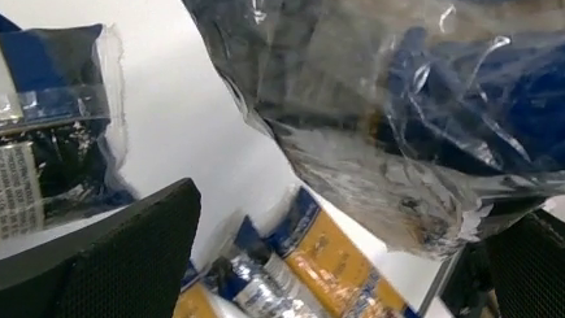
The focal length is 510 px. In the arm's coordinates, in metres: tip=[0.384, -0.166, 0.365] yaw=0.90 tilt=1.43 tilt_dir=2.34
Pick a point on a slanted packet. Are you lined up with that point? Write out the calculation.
Slanted packet: at (352, 291)
Spot straight below the gripper: (48, 315)
Error right in the picture: about 0.284 m
Error up in the picture: about 0.051 m
Picture right, in the arm's axes = (cos(yaw), sin(yaw)) = (cos(0.90), sin(0.90)) = (0.622, 0.783)
Picture up, in the arm's axes = (-sin(yaw), cos(yaw)) = (-0.783, 0.622)
Move = error right * picture right + error up * picture up = 0.284 * (0.622, 0.783) + 0.051 * (-0.783, 0.622) = (0.137, 0.254) m
Goal = tip + move = (0.384, -0.166) + (0.137, 0.254) = (0.521, 0.088) m
Distance to move = sqrt(0.137^2 + 0.254^2) = 0.289 m
Lined up (within 0.02 m)? 0.289 >= 0.02, so no
